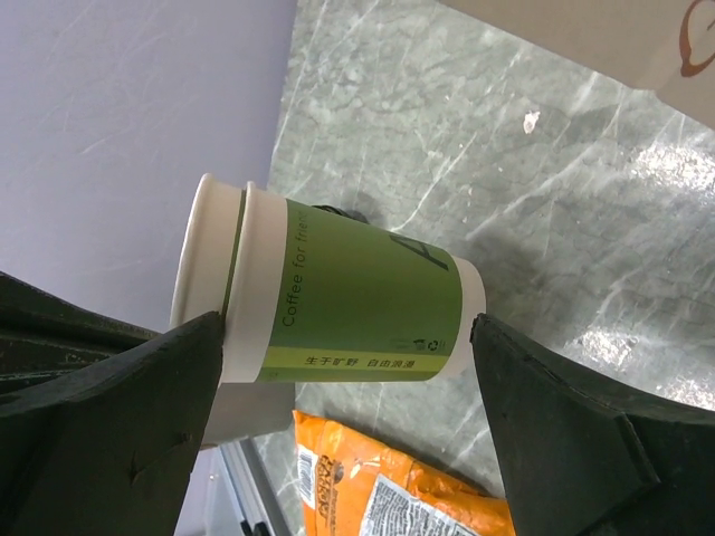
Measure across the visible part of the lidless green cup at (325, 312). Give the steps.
Actual span ≈ 6.7 cm
Endpoints: (309, 381), (347, 219)
Span in pixels = √((347 - 309)² + (381 - 219)²) = 166 px
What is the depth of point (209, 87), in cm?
45.9
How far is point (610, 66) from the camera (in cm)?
10.3
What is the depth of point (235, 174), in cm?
51.1
